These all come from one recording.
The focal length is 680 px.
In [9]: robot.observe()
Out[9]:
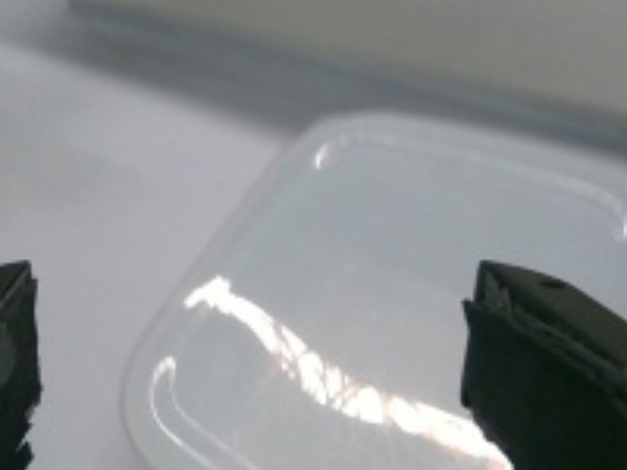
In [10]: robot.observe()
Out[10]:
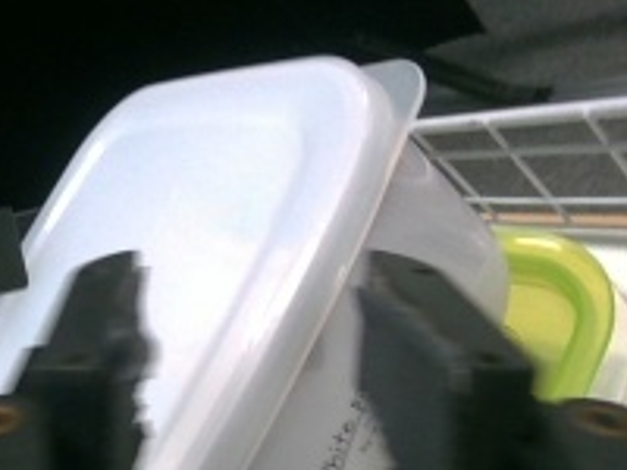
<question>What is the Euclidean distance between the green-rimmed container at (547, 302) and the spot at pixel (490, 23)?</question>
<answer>about 146.4 cm</answer>
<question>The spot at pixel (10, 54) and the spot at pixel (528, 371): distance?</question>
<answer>about 114.2 cm</answer>
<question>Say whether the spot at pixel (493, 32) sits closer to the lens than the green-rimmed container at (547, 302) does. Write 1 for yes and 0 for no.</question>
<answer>0</answer>
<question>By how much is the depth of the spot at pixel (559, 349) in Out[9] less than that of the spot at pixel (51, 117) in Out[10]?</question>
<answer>102.3 cm</answer>
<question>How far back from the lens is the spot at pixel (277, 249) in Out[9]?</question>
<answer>about 19.8 cm</answer>
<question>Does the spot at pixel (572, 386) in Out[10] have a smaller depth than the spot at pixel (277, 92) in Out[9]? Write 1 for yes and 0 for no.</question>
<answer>1</answer>
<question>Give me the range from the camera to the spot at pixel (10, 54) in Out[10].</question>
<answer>about 104.9 cm</answer>
